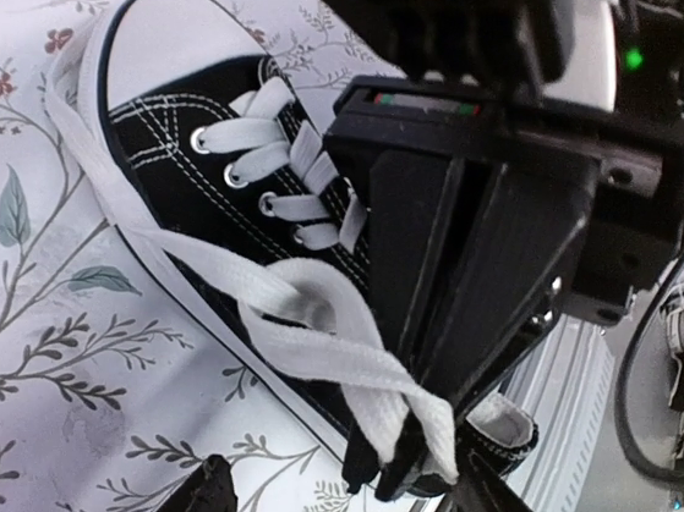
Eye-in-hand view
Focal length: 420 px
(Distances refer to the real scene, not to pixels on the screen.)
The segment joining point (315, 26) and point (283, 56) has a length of 1.8 inches.
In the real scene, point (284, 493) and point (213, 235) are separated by 4.1 inches, point to point.
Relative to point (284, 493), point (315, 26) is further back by 3.6 inches.
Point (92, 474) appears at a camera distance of 4.3 inches.
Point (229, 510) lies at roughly 3.4 inches from the camera.
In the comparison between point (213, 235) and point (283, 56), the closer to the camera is point (213, 235).
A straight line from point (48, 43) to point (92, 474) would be 6.9 inches long.
